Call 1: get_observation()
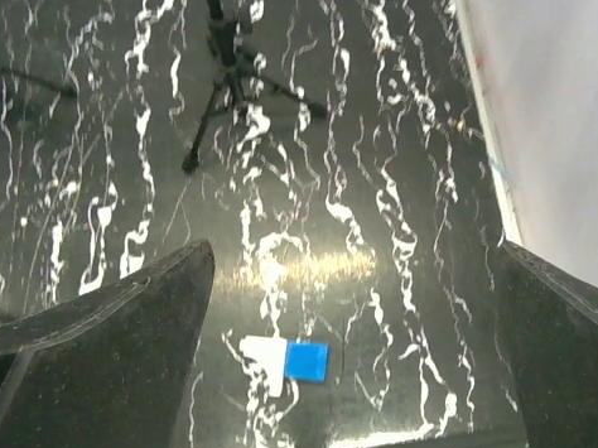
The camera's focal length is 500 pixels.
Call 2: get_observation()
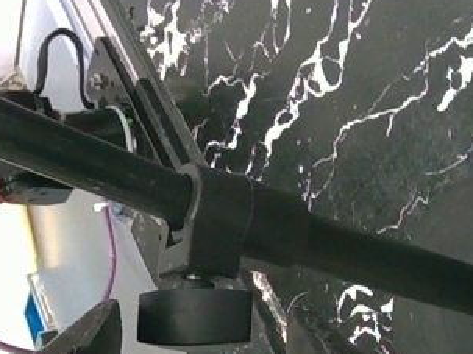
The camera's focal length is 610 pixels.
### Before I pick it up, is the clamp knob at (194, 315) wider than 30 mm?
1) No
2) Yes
1

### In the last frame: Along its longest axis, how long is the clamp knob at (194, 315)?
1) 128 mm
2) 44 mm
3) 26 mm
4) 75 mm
3

